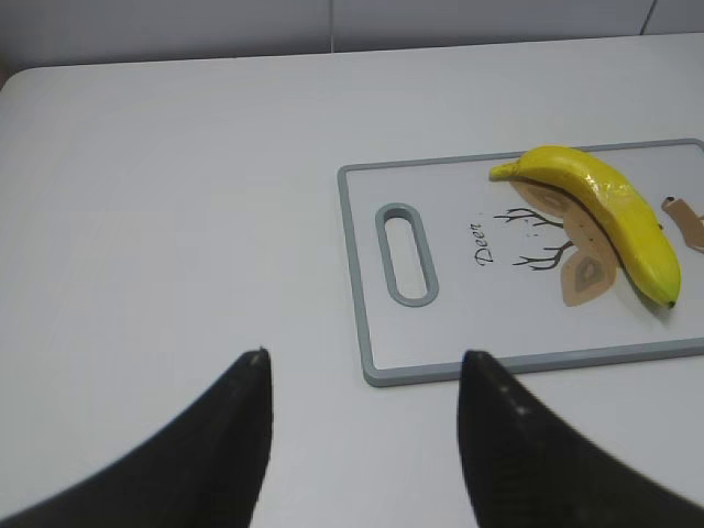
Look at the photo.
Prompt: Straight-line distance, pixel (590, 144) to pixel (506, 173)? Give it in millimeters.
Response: Around 107mm.

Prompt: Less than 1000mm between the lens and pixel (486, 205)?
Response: yes

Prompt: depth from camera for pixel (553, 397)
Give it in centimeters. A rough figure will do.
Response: About 37cm from the camera.

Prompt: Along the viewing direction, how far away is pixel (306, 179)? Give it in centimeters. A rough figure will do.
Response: Estimated at 51cm.

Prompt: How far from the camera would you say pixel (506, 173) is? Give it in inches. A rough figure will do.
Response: The depth is 19in.

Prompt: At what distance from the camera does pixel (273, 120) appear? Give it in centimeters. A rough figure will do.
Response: Pixel (273, 120) sits about 57cm away.

